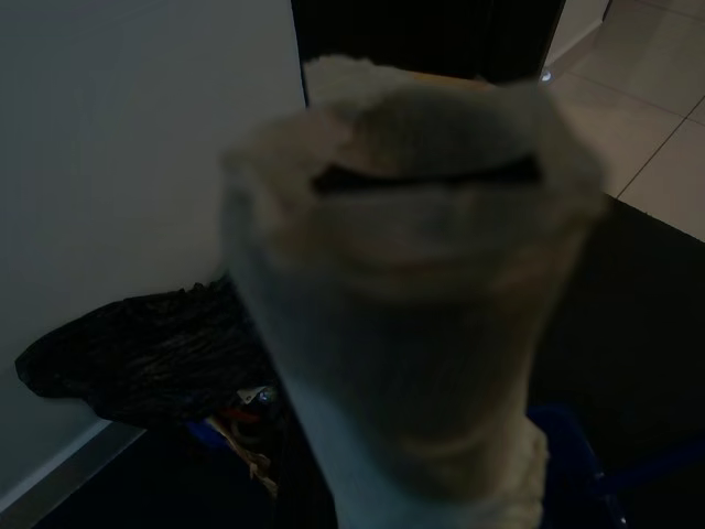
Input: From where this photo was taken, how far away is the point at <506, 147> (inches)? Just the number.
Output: 2.6
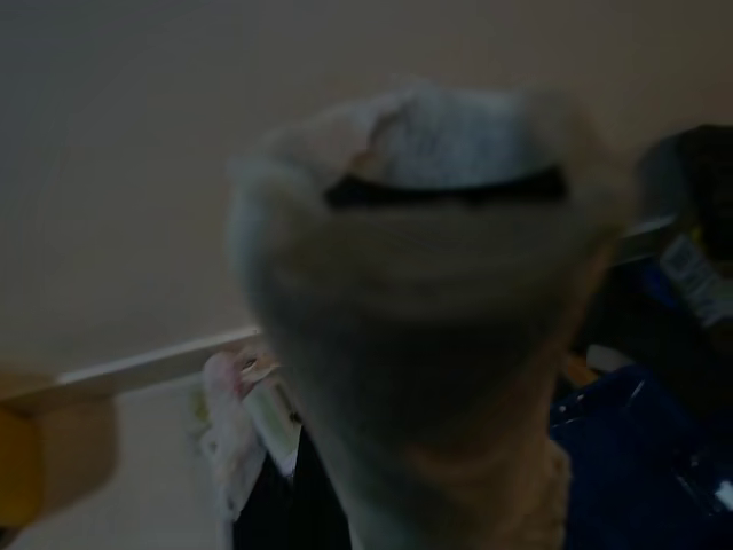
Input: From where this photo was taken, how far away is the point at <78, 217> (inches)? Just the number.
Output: 14.2
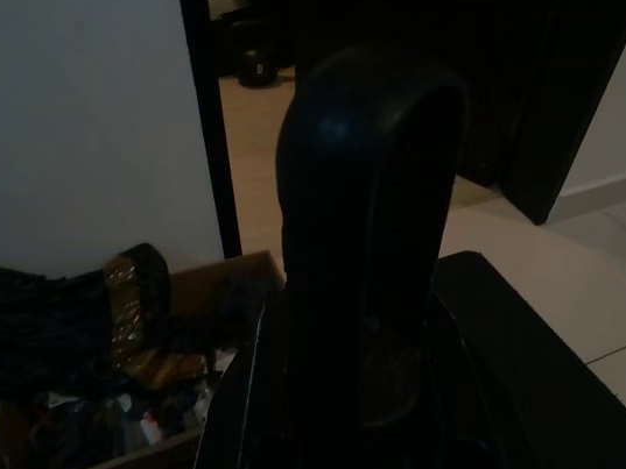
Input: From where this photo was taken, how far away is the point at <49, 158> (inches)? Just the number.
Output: 17.7
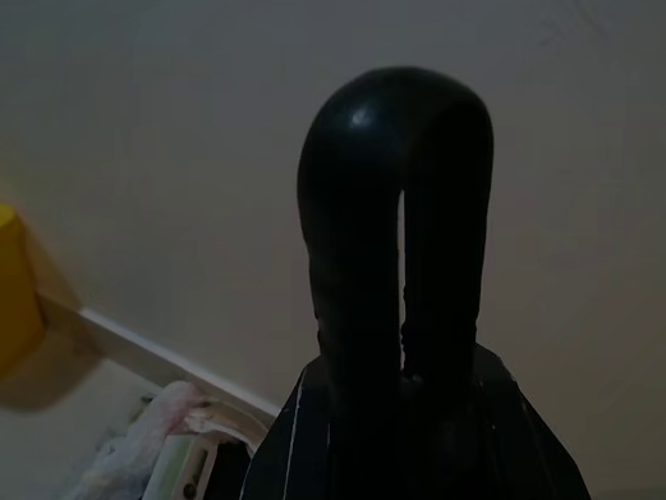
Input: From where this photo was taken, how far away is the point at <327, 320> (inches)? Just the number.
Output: 2.4
